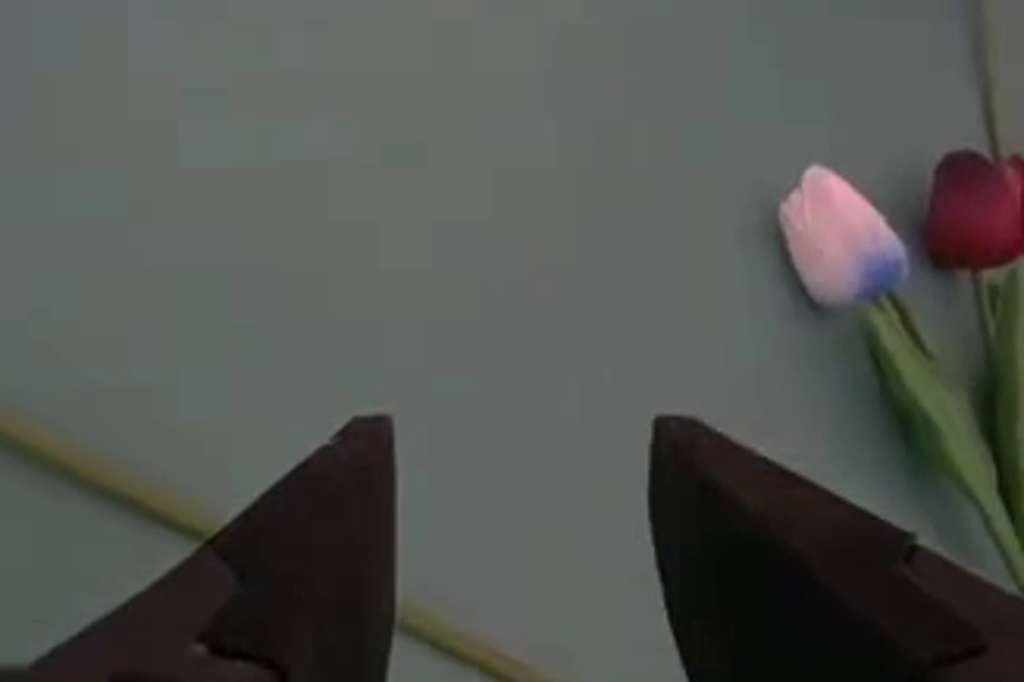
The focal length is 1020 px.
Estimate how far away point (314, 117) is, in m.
0.290
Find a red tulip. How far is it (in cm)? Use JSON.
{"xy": [981, 189], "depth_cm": 38.1}
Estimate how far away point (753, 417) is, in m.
0.323
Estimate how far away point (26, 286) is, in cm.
23.6
